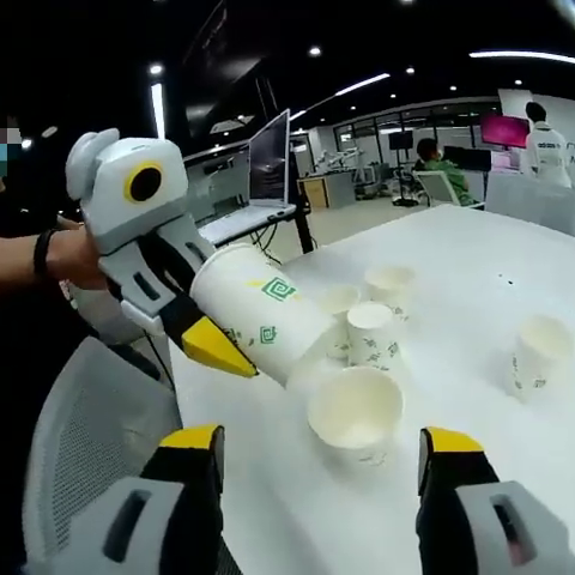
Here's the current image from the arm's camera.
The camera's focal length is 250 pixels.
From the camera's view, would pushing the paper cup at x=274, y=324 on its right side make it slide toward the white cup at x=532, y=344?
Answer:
no
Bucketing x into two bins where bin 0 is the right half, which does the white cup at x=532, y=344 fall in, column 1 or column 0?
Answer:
column 0
